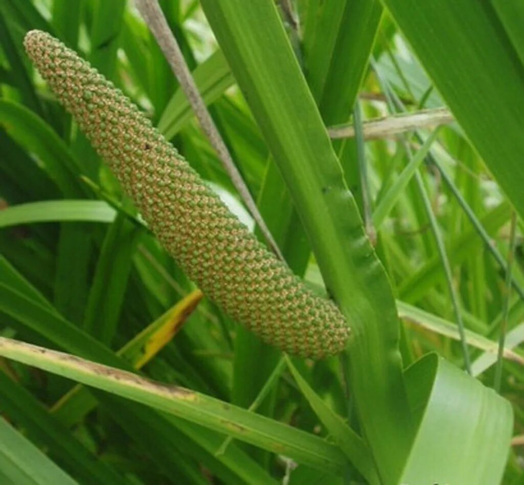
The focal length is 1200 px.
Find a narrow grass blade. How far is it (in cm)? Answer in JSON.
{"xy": [505, 305], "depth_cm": 34.0}
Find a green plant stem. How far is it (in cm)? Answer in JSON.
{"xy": [363, 173], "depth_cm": 33.4}
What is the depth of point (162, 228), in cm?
26.9
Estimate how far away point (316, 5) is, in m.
0.32
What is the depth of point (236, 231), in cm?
27.5
